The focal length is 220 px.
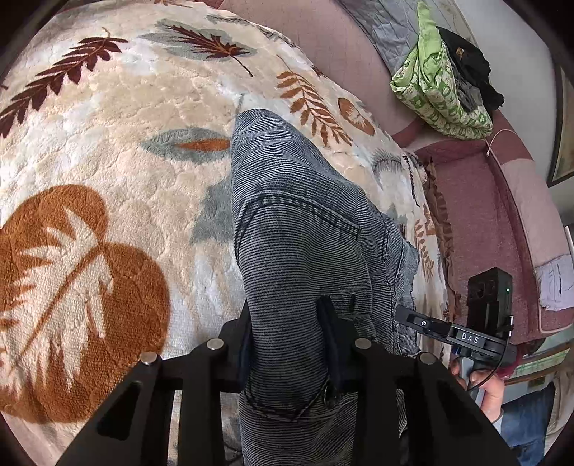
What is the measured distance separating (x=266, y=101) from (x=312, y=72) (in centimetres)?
20.6

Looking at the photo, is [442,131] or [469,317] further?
[442,131]

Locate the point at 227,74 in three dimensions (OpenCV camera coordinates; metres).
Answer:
(-0.061, -0.178, 0.171)

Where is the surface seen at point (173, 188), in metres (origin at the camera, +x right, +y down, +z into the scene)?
(-0.067, -0.035, 0.116)

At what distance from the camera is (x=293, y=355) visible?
0.285 ft

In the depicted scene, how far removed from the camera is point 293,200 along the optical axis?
107mm

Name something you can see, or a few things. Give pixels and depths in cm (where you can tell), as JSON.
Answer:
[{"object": "fleecy cream blanket", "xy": [118, 118], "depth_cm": 9.4}, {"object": "pants", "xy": [297, 222], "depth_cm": 10.6}, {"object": "dusky pink sofa", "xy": [477, 200]}, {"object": "black garment", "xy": [462, 57]}]

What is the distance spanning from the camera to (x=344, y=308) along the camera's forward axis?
0.12m

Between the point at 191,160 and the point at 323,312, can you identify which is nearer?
the point at 323,312

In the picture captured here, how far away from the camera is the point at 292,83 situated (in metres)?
0.24

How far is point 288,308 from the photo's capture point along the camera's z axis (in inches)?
3.68

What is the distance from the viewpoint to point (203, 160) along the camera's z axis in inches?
5.30

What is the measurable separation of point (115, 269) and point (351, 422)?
14.3 cm

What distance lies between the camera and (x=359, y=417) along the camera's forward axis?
0.05 metres

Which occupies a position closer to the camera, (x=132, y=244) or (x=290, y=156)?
(x=132, y=244)

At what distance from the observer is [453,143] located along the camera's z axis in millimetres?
561

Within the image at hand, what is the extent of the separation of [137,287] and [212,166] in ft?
0.30

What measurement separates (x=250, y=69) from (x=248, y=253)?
24.2 cm
